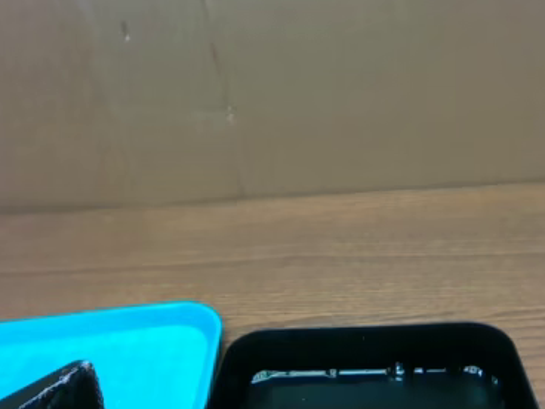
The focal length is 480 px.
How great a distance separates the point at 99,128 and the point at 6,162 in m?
0.156

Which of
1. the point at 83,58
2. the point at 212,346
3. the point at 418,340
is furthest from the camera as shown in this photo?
the point at 83,58

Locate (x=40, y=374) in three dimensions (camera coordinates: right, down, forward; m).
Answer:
(-0.180, 0.134, 0.396)

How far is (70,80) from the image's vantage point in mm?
627

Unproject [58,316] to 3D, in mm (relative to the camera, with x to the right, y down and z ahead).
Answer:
(-186, 99, 443)

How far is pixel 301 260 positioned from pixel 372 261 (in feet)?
0.242

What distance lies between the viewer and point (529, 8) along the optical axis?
488mm

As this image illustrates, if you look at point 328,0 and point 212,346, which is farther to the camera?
point 328,0

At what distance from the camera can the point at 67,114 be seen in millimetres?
650

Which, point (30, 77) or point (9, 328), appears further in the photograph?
point (30, 77)

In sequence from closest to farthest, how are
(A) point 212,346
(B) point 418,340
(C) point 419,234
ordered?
(B) point 418,340
(A) point 212,346
(C) point 419,234

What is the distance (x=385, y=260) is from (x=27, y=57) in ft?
1.627

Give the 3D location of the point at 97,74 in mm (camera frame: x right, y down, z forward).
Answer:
(-211, -158, 617)

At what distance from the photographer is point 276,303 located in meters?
0.434

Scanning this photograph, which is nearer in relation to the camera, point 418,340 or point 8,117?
point 418,340

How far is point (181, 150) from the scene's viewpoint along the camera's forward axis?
643 millimetres

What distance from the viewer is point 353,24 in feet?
1.746

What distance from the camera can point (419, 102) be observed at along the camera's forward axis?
55.7 cm

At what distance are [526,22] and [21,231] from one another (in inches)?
26.49

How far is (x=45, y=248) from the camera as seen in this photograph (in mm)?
618

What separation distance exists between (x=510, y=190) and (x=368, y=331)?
13.94 inches

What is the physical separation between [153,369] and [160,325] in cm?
5.4

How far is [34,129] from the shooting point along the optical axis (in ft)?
2.197
